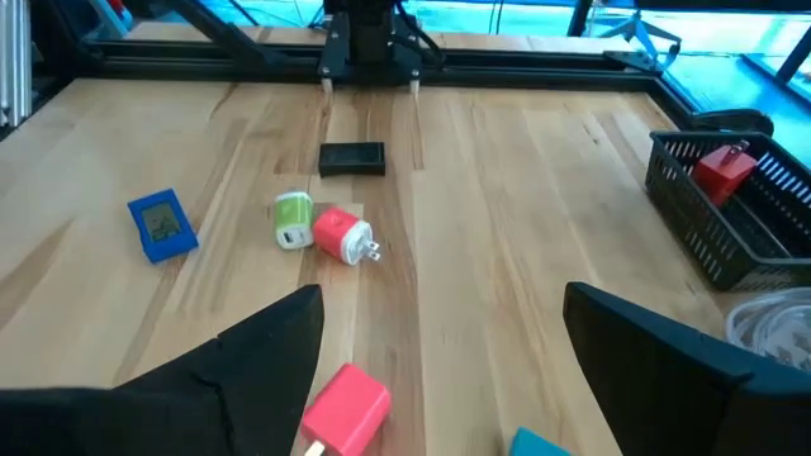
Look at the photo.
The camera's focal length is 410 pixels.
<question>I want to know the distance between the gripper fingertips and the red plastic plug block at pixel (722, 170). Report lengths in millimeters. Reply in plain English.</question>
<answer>Measured from the fingertips, the red plastic plug block at pixel (722, 170) is 330 mm away.</answer>
